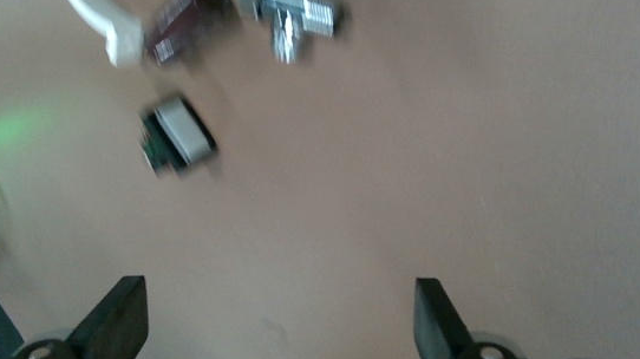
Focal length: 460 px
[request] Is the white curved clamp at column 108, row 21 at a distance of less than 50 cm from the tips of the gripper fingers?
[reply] Yes.
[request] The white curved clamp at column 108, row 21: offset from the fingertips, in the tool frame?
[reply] Left: 12.4 cm, up: 12.2 cm and forward: 15.0 cm.
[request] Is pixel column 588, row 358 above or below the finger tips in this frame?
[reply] Below.
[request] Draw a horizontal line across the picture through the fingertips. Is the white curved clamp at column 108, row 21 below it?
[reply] No.
